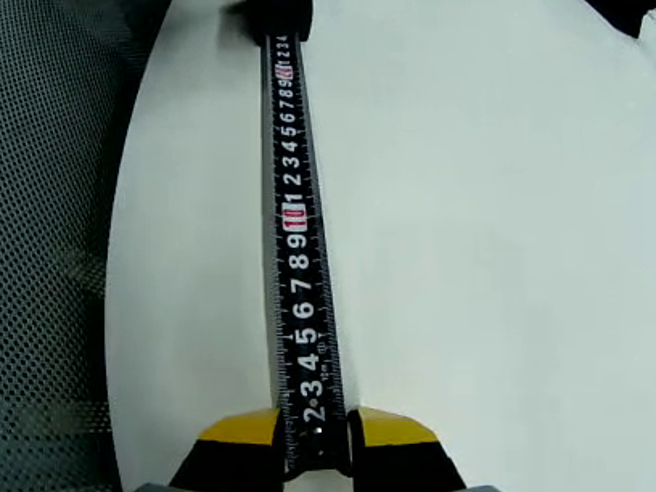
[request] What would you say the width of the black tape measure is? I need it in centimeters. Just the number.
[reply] 2.2
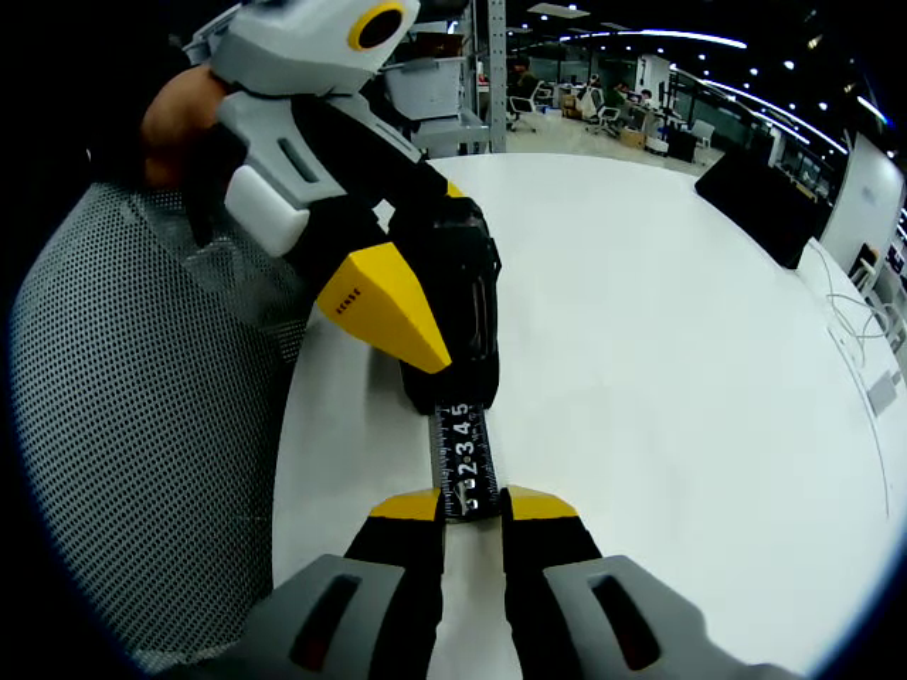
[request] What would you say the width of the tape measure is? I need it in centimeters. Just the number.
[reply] 2.3
